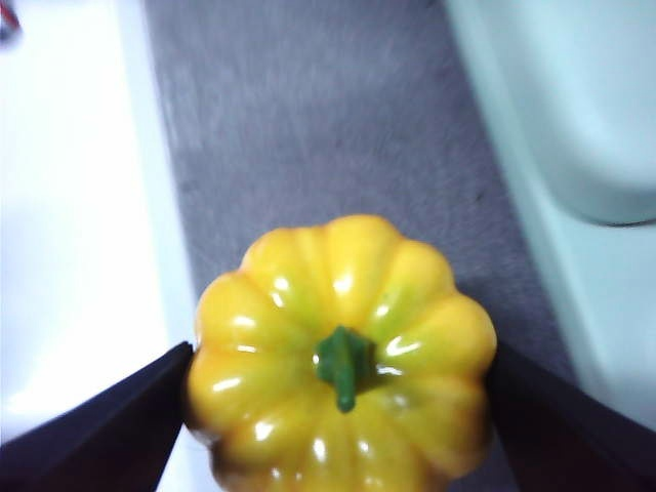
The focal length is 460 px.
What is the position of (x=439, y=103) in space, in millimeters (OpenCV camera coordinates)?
(51, -70, 230)

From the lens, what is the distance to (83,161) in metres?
0.25

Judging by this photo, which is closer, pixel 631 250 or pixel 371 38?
pixel 631 250

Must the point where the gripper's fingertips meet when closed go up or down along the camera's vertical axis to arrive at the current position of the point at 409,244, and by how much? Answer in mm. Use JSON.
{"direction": "up", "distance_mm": 30}

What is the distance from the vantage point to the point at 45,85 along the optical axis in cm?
26.3

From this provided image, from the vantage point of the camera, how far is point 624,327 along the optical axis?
0.14 m

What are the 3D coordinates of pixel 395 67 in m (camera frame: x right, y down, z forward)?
(0.030, -0.091, 0.237)

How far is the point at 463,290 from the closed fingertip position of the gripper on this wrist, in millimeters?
101

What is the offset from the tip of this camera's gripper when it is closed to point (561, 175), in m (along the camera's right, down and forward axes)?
(0.068, -0.051, 0.019)

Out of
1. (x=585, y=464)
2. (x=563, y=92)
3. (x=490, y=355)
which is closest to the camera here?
(x=585, y=464)

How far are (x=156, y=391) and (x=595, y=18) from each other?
0.497 feet

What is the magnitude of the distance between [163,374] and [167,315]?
12.6 cm

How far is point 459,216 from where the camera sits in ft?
0.70

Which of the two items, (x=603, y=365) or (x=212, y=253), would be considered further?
(x=212, y=253)

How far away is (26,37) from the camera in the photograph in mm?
274

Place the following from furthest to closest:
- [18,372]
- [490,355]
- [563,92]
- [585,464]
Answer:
[18,372] → [563,92] → [490,355] → [585,464]

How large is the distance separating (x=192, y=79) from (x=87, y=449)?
21.7 cm

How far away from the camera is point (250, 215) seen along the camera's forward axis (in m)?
0.23

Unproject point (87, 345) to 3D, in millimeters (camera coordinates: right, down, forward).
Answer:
(-118, 48, 222)

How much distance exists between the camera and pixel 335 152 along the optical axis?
23.0cm

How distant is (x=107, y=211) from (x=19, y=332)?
0.07 meters

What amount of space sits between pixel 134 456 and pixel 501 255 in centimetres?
16.7

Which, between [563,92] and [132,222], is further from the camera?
[132,222]

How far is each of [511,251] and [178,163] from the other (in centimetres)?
17.0

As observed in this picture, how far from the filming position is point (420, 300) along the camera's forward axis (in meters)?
0.10

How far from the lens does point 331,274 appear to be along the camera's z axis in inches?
3.94

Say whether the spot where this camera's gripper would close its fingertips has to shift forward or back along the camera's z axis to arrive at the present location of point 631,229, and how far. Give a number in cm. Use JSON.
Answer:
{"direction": "forward", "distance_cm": 2.6}
